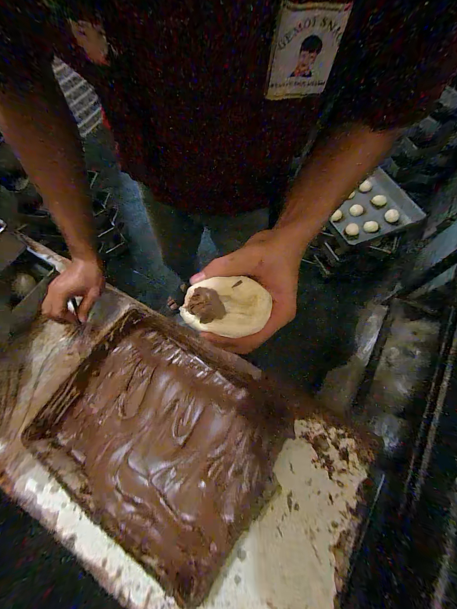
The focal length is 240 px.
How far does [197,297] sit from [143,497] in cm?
35.5

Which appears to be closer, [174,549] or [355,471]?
[174,549]

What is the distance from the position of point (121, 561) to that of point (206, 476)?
0.178m

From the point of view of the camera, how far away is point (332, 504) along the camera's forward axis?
382 millimetres

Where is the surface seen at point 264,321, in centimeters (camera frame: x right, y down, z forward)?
(3.1, 1.5, 21.1)

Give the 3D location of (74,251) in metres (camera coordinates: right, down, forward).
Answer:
(-0.285, -0.098, 0.449)

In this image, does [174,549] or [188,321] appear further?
[174,549]

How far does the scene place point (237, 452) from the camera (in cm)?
39.3

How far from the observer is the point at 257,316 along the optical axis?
210 millimetres

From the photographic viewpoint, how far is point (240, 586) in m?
0.348

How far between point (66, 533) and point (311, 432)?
16.88 inches

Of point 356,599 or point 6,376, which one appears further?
point 6,376

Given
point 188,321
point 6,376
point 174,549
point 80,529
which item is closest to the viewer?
point 188,321

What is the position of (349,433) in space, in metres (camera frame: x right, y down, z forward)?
(0.208, 0.223, 0.418)

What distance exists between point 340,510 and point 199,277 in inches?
16.97

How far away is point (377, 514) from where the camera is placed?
1.191 ft

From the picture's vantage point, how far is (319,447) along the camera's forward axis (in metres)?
0.417

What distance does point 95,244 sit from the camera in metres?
0.468

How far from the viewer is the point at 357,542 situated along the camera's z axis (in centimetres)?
35.7

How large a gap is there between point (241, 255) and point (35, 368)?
524 millimetres

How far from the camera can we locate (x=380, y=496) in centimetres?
37.0

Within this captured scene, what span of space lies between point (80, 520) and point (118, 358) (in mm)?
258

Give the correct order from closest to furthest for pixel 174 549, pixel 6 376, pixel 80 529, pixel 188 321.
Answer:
pixel 188 321 → pixel 174 549 → pixel 80 529 → pixel 6 376
